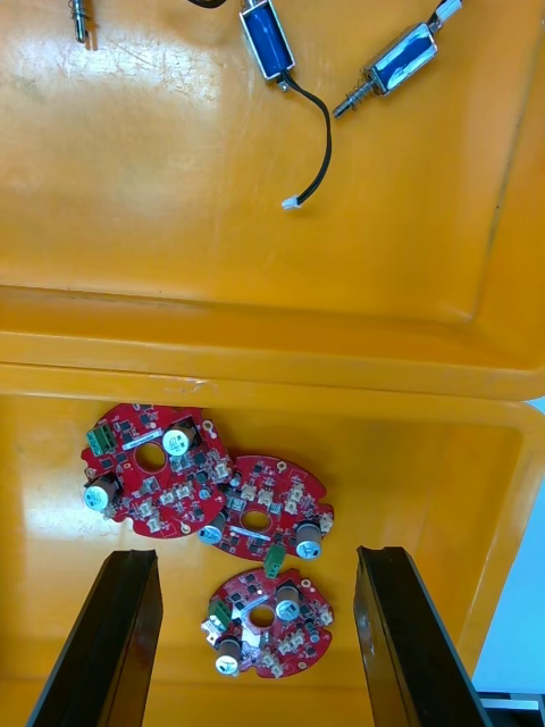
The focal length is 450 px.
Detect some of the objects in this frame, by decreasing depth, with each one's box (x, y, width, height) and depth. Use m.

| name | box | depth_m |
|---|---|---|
| red circuit board | [201, 569, 132, 109] | 0.319 |
| red circuit board | [216, 456, 118, 105] | 0.277 |
| yellow plastic tray | [0, 366, 545, 361] | 0.273 |
| red circuit board | [82, 403, 151, 137] | 0.270 |
| yellow plastic tray | [0, 0, 545, 401] | 0.232 |
| blue solenoid | [334, 0, 128, 118] | 0.203 |
| blue solenoid | [241, 0, 92, 210] | 0.201 |

